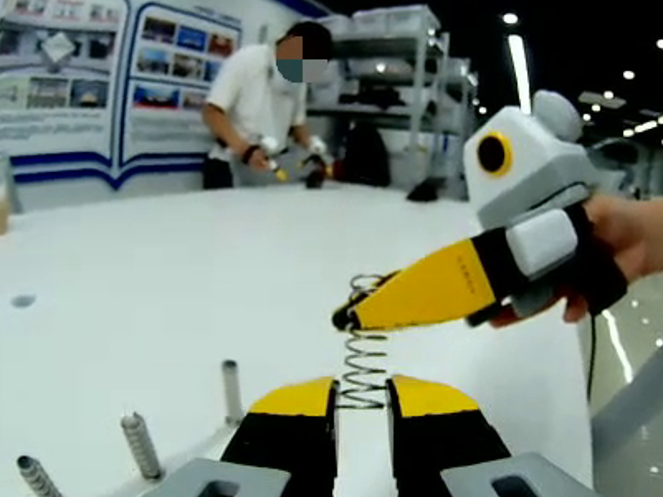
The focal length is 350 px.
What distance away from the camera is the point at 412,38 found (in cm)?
202.9

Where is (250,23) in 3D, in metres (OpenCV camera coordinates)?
(-0.710, -1.843, 2.429)

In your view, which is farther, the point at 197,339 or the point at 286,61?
the point at 286,61

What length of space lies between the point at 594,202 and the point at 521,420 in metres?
0.20

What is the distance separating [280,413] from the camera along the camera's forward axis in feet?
0.28

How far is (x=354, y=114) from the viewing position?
251.8cm

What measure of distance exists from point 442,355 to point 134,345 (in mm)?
323

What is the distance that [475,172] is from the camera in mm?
204

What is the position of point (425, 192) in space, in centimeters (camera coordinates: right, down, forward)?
(40.4, -23.9, 145.5)

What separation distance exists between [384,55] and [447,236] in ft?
7.42

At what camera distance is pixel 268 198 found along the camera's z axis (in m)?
1.21

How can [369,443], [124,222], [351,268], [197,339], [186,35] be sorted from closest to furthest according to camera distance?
[369,443]
[197,339]
[351,268]
[124,222]
[186,35]

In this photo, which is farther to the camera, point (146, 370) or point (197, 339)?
point (197, 339)

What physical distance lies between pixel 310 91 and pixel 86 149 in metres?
1.75

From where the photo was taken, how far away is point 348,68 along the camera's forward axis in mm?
3627

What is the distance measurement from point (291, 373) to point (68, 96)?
7.007 ft

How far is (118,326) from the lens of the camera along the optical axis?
0.34 meters

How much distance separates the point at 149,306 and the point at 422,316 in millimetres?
386

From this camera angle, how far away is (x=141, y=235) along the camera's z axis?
0.66 m

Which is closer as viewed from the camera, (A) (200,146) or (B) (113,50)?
(B) (113,50)

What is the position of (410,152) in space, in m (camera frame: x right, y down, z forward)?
(0.532, -0.641, 2.250)

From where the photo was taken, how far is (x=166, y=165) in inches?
88.28

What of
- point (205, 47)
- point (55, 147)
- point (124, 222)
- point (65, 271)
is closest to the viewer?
point (65, 271)
